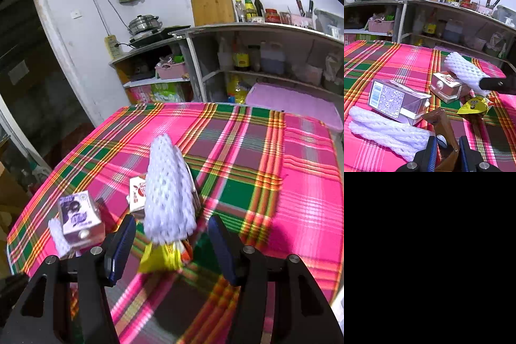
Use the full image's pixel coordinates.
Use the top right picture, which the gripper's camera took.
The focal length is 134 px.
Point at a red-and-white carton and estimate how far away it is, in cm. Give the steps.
Position in the image: (447, 86)
Opposite edges: (431, 78), (461, 97)
Size in pixels = sqrt((461 - 431)^2 + (97 - 78)^2) = 36 px
Actual size: about 6.5 cm
Distance = focal length * actual size / size in pixels = 134 * 6.5 / 36 = 24.2 cm
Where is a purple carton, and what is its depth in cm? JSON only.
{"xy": [397, 102], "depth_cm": 14.5}
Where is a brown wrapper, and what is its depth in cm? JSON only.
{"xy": [446, 135], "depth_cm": 11.9}
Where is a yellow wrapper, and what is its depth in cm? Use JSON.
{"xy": [473, 105], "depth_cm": 21.5}
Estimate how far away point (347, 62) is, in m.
0.257
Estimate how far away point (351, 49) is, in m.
0.318
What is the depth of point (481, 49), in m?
1.175
